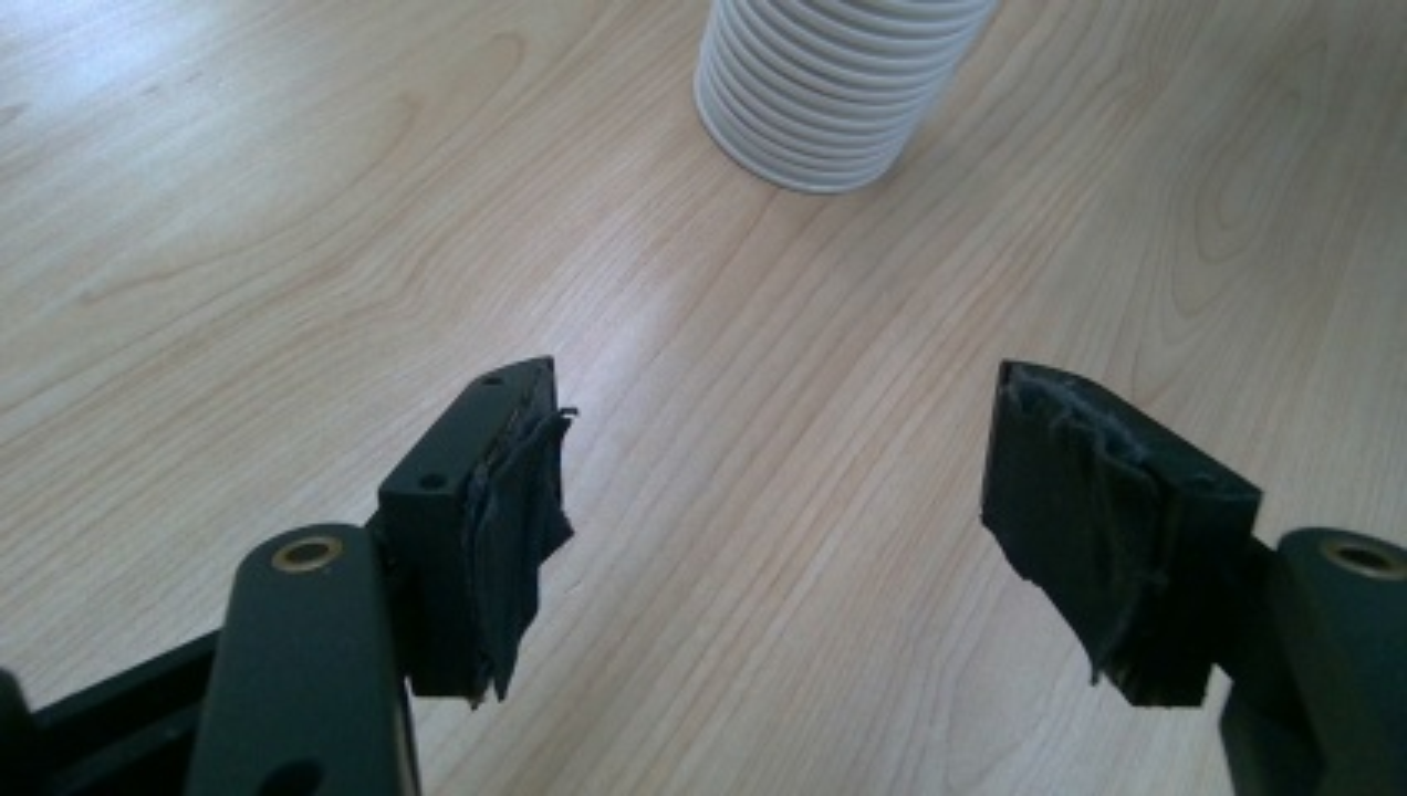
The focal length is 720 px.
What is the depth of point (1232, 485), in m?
0.069
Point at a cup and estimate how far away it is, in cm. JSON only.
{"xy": [824, 74], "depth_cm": 18.7}
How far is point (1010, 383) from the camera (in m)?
0.097
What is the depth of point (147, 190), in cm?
18.1
